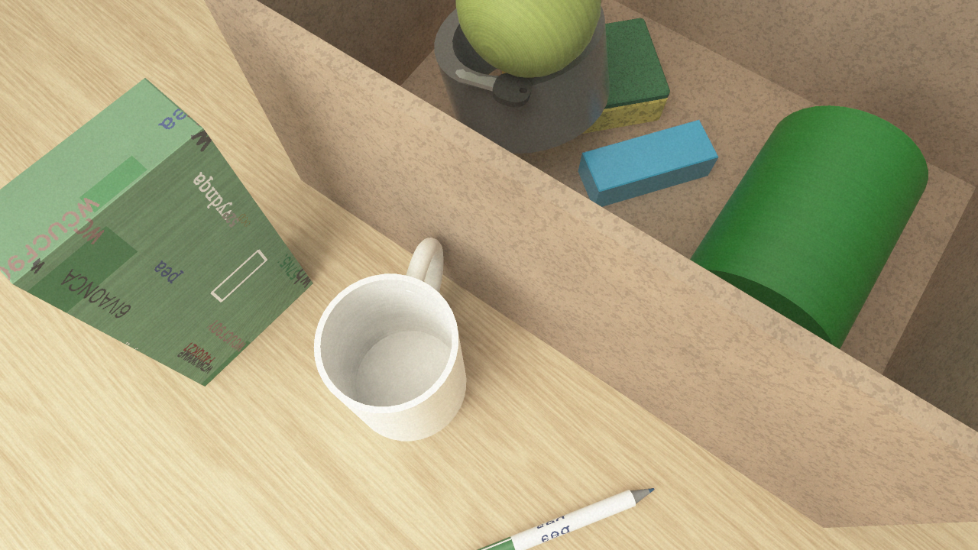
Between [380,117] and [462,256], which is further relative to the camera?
[462,256]

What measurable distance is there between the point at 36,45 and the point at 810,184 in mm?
535

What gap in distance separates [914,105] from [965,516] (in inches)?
10.79

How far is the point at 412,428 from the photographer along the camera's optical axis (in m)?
0.349

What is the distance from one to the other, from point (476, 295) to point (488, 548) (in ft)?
0.480

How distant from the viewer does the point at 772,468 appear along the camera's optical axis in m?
0.340

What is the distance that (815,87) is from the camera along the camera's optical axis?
0.455 meters

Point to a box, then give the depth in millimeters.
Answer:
[149, 237], 280 millimeters

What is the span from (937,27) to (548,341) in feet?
0.920

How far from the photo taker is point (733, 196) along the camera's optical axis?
1.152ft

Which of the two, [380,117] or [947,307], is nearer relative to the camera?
[380,117]

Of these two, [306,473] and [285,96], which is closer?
[285,96]

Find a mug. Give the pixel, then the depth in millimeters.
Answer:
[817, 216], 312 millimeters

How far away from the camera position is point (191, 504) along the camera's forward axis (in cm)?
37.5

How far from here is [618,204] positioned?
439 mm

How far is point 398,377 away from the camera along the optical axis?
1.302ft

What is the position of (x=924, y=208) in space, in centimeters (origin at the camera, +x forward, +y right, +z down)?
(43.6, 28.4, -4.3)

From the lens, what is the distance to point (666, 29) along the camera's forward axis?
1.615 feet

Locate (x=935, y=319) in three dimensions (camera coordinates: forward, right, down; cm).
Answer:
(37.2, 24.8, 2.5)
